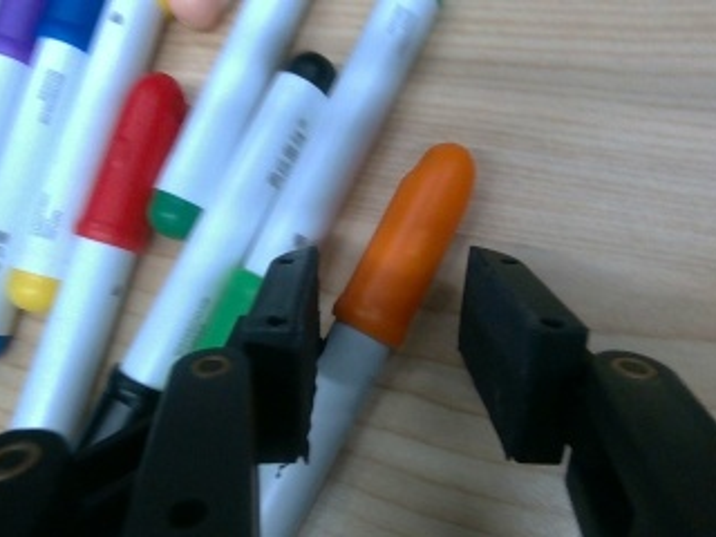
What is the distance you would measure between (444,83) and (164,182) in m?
0.07

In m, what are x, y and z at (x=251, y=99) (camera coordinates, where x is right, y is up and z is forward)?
(-0.027, 0.043, 0.122)

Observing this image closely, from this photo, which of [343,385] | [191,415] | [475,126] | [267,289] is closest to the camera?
[191,415]

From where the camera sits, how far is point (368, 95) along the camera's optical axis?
115mm

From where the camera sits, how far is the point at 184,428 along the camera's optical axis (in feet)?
0.18

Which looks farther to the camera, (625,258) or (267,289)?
(625,258)

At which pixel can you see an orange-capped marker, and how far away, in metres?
(410, 236), 0.107 metres

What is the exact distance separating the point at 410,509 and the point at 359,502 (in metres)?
0.01

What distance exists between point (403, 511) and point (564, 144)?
0.311 ft

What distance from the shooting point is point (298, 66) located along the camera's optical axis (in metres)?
0.12

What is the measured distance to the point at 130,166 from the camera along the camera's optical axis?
12.0cm

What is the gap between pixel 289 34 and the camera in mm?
127

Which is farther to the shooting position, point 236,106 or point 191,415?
point 236,106

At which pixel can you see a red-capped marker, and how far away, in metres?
[133, 153], 0.120 metres

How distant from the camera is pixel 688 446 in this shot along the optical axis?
54 millimetres

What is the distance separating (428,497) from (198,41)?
0.452 ft

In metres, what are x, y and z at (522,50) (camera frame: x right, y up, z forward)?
(0.042, 0.056, 0.126)

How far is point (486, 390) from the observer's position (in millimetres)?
84

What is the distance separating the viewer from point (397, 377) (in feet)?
0.38
